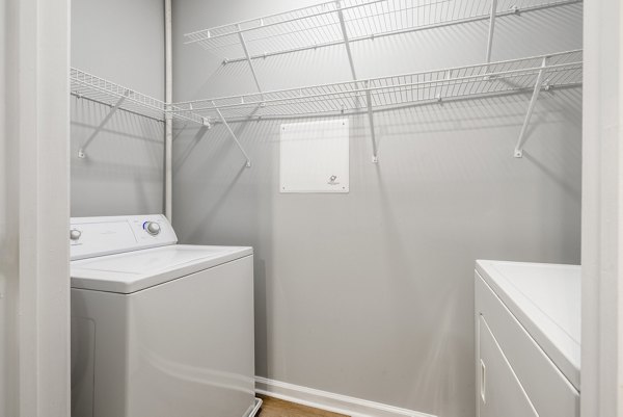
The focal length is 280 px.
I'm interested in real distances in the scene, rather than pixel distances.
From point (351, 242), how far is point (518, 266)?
0.72 metres

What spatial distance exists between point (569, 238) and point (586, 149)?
1098mm

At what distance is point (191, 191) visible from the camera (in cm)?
184

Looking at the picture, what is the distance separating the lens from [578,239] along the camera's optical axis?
1177 mm

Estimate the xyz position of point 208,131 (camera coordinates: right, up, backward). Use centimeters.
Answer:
(-66, 49, -180)

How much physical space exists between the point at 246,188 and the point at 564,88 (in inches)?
63.2

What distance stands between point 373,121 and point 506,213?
0.76 metres

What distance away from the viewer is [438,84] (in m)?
1.32

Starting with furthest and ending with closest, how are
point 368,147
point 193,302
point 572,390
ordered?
1. point 368,147
2. point 193,302
3. point 572,390

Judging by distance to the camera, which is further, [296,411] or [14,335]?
[296,411]

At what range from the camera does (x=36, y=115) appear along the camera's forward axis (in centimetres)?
52

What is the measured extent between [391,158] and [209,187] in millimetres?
1128

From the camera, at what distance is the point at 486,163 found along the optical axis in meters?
1.29

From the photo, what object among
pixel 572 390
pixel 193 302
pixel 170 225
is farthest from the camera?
pixel 170 225

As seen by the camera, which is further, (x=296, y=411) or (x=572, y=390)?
(x=296, y=411)

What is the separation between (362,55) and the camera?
1.47 metres

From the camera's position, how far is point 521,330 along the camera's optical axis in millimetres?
631

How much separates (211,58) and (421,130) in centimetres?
136

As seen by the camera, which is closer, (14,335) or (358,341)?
(14,335)

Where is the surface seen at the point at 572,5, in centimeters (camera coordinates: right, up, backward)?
(110, 85, -118)

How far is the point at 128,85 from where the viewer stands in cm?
161

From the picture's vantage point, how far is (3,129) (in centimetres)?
48

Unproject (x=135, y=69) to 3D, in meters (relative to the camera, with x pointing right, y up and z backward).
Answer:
(-1.04, 0.82, -1.66)
